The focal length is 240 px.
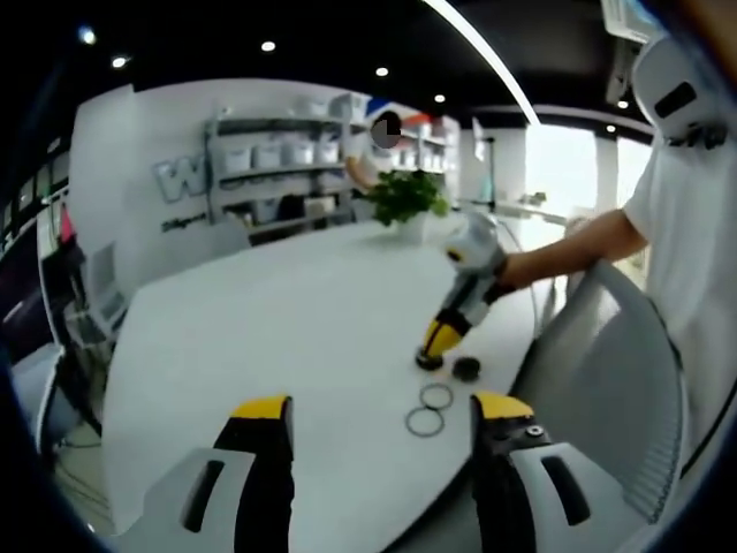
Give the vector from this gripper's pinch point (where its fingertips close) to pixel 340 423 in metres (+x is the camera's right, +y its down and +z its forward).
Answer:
(-0.046, 0.108, 0.138)

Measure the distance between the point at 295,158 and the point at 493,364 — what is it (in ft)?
7.74

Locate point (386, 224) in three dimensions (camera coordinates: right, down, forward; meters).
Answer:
(0.043, -0.243, 1.003)

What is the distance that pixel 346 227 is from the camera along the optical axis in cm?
140.2

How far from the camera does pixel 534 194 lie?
11.352 feet

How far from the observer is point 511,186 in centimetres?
418.5

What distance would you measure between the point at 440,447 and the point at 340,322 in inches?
12.01

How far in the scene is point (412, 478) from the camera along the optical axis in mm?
183

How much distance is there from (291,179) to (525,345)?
2937 mm

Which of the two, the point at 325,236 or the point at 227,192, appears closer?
the point at 325,236

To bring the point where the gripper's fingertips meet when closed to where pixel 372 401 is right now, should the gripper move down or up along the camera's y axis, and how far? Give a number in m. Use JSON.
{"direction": "down", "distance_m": 0.092}

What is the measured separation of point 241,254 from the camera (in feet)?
3.35

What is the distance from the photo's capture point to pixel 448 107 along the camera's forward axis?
12.570ft

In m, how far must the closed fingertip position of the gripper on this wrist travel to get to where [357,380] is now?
0.22

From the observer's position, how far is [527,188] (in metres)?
3.96

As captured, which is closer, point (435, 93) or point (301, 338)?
point (301, 338)

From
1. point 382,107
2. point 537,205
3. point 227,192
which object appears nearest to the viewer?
point 227,192

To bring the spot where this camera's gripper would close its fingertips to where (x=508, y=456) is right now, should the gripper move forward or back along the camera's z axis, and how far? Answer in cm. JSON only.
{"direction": "back", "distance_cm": 5.9}

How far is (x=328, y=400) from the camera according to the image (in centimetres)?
28.8

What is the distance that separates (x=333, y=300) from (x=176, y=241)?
1.03 metres

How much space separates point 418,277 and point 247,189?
8.073ft

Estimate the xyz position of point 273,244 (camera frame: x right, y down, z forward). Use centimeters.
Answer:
(-50.6, -18.6, 112.9)

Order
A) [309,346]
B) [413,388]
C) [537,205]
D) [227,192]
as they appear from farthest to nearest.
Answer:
[537,205] → [227,192] → [309,346] → [413,388]

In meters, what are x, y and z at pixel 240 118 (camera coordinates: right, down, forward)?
(-1.197, -1.448, 1.555)

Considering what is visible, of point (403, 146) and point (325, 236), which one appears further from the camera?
point (403, 146)

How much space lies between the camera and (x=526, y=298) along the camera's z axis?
1.650 feet

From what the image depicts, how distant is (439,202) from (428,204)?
7.2 centimetres
